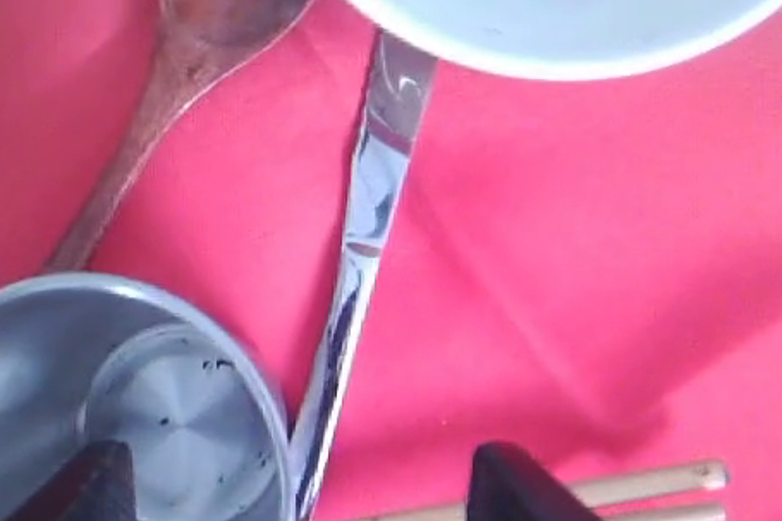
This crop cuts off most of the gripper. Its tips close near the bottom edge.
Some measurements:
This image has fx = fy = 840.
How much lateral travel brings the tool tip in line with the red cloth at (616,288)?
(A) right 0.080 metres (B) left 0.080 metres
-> (A) right 0.080 metres
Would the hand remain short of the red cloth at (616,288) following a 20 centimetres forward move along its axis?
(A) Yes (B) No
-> (B) No
